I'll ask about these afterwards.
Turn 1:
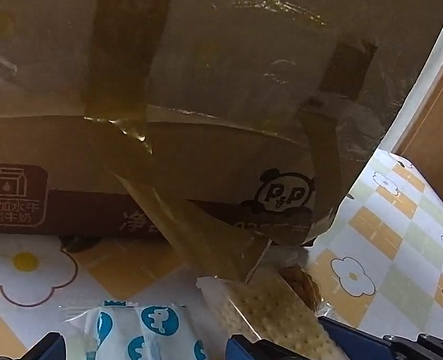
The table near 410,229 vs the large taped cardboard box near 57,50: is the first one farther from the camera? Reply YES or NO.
YES
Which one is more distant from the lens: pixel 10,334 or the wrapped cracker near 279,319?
That would be the wrapped cracker near 279,319.
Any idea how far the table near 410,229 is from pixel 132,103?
roughly 34.6 cm
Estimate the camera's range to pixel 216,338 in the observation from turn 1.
Roughly 19.9 cm from the viewpoint.
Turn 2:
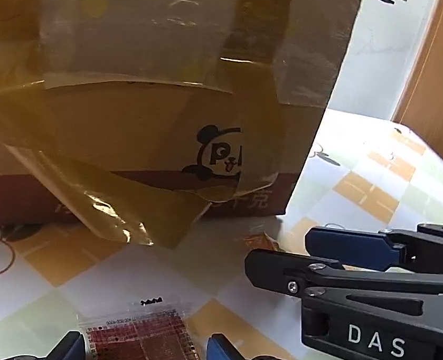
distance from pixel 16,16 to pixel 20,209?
Looks like 10.5 cm.
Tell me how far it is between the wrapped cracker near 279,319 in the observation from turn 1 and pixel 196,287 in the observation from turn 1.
Looks like 5.1 cm.
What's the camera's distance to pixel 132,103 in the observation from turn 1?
Approximately 16.1 cm.
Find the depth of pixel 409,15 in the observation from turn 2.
101.3 cm or so.
